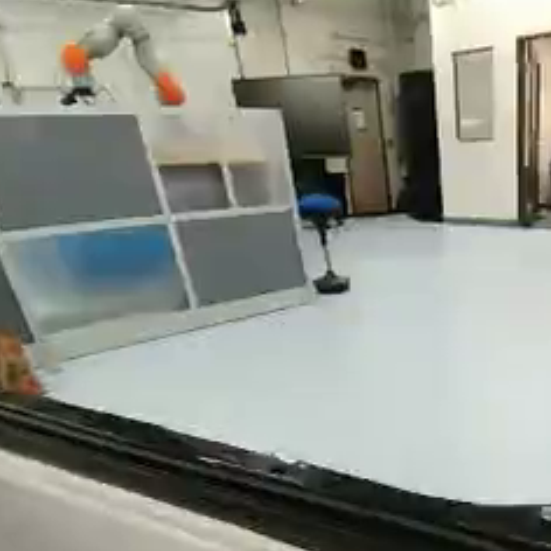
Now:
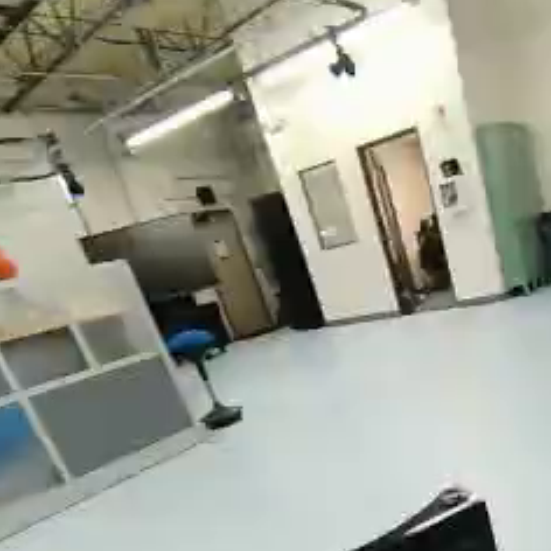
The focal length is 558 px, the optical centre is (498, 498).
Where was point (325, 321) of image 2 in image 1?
[444, 216]
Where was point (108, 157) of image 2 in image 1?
[274, 1]
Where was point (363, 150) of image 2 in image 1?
[523, 42]
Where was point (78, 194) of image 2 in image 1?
[240, 34]
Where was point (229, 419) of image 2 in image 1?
[337, 287]
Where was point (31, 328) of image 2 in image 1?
[187, 157]
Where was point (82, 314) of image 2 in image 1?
[233, 154]
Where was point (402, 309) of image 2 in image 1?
[521, 220]
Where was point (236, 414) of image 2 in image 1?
[344, 285]
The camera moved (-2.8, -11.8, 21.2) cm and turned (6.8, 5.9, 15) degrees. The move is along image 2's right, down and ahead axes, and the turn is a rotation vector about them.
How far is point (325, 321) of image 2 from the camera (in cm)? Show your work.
Match in image 1: (444, 216)
Lens distortion: small
Corrected for the turn = (444, 216) rotated by (-6.8, -5.9, -15) degrees = (329, 319)
Shift in x = 329 - 325 = 4 px, too small to triangulate
Estimated depth ~ 861.1 cm
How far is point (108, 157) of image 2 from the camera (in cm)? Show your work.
Match in image 1: (274, 1)
Lens distortion: too large to triangulate
Estimated depth ~ 762.0 cm
